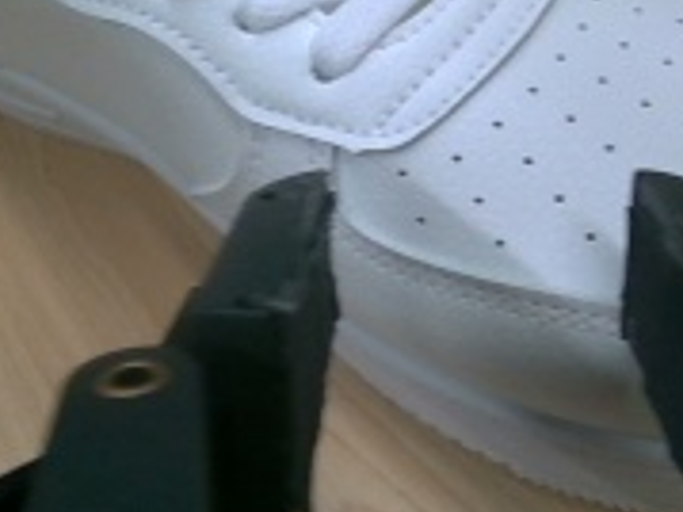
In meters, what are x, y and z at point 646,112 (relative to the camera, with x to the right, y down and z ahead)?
(0.039, -0.018, 0.102)

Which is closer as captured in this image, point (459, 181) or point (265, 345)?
point (265, 345)

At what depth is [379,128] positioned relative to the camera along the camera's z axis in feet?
0.360

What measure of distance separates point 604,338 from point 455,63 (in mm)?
42

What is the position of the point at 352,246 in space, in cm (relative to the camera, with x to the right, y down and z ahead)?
(0.2, -0.1, 11.4)

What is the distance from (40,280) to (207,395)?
0.517ft

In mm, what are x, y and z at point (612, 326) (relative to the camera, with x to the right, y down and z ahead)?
(31, 8, 93)

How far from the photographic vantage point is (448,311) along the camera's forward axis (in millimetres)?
104

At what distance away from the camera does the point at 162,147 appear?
153 millimetres

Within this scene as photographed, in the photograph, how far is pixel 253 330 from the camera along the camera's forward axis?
0.073m

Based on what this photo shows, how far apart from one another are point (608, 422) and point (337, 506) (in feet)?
0.258

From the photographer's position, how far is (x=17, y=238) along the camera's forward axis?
0.229 m

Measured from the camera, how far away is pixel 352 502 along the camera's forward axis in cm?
16.6

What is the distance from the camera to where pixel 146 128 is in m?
0.152

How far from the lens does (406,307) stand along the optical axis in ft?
0.362

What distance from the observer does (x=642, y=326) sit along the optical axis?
0.087 m

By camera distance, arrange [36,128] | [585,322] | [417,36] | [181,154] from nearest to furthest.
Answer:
[585,322]
[417,36]
[181,154]
[36,128]

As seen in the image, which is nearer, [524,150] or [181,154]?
[524,150]

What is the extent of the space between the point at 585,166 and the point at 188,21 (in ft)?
0.195

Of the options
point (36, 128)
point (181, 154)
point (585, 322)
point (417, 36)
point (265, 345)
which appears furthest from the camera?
point (36, 128)

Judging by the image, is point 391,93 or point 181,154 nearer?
point 391,93

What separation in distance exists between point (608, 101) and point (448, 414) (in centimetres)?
5.9
